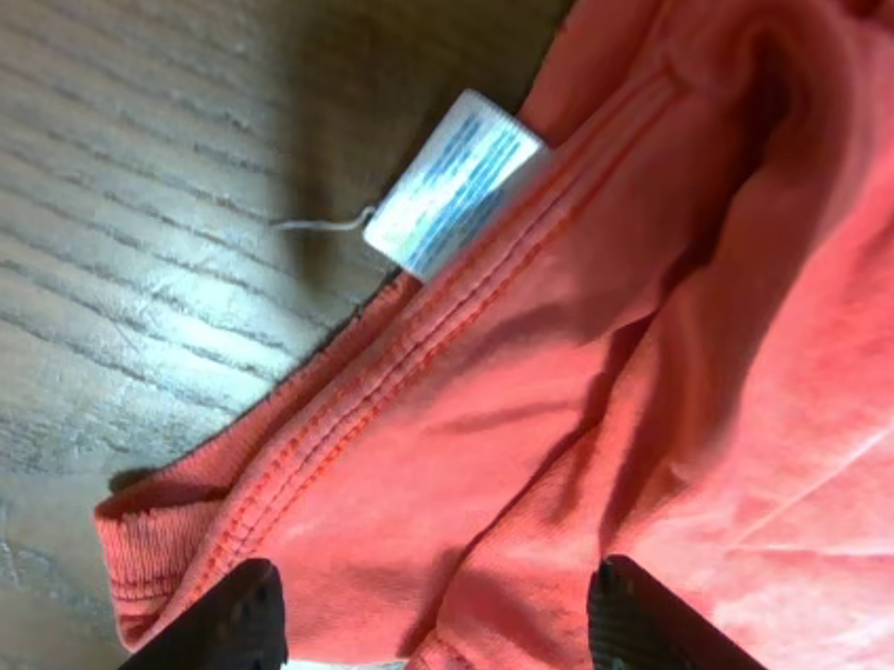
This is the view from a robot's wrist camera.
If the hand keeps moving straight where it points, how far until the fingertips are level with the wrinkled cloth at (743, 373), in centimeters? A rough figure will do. Approx. 4 cm.
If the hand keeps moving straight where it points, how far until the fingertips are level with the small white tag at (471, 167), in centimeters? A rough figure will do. Approx. 5 cm.
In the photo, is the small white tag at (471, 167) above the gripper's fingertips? Yes.
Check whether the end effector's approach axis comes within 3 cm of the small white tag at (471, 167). No.
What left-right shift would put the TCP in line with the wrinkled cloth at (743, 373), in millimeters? Right: 57 mm.
